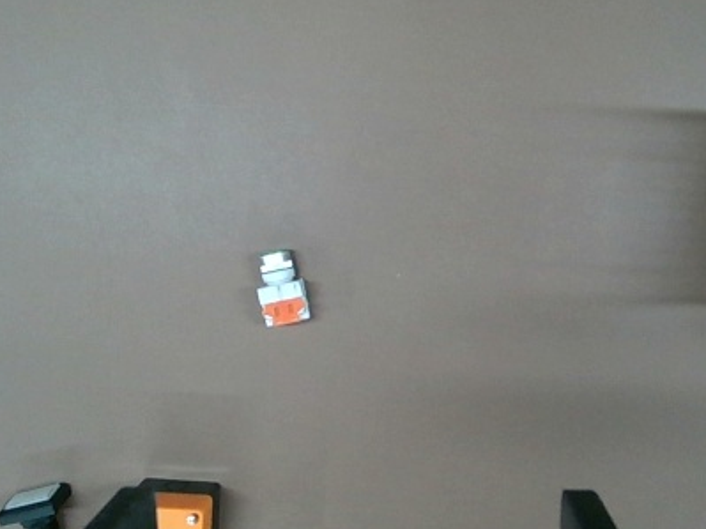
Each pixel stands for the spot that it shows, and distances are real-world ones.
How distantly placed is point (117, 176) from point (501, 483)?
437 mm

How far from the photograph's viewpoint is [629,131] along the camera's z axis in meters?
0.592

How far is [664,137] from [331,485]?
431mm

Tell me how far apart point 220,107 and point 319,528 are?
0.385m

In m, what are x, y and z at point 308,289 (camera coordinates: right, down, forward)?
(-0.038, 0.022, 0.610)

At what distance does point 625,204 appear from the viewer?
596mm

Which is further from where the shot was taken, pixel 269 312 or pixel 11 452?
pixel 11 452

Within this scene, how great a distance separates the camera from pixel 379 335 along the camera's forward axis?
61.0 cm

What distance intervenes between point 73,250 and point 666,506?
58.1 cm

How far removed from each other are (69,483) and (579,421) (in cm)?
46.1

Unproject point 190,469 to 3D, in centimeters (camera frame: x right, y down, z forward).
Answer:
(-14.5, 18.4, 62.3)

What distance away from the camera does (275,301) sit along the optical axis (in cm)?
58.5

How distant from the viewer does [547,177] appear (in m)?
0.597

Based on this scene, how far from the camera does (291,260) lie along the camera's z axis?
1.998ft

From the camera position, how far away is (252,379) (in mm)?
616

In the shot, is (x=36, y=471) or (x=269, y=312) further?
(x=36, y=471)

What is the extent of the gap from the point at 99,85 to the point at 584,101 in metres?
0.422

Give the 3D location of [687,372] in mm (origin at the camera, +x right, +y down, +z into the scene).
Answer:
(304, 98, 601)

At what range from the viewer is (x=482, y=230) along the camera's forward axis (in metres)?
0.601

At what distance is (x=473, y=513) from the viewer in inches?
24.23
